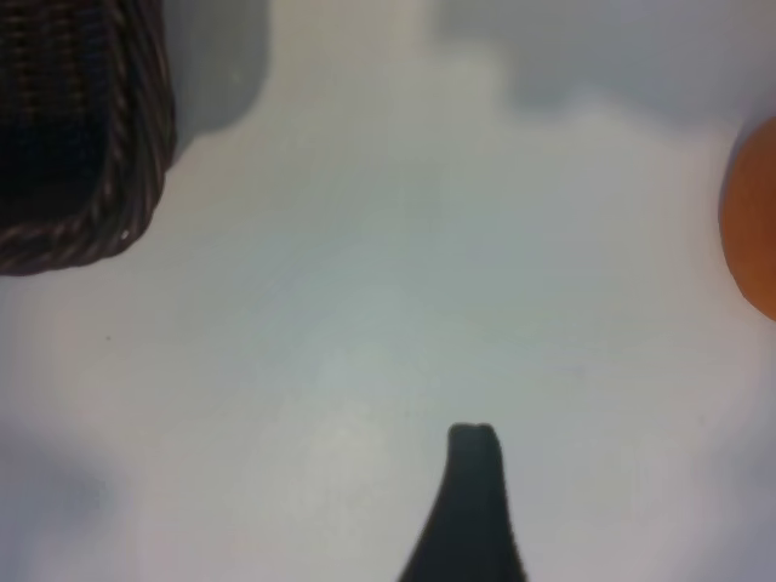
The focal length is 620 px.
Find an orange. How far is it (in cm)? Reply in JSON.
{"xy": [754, 230], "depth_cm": 21.0}
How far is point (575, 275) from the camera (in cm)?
22.6
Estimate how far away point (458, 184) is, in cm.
22.7
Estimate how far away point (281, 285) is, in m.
0.232
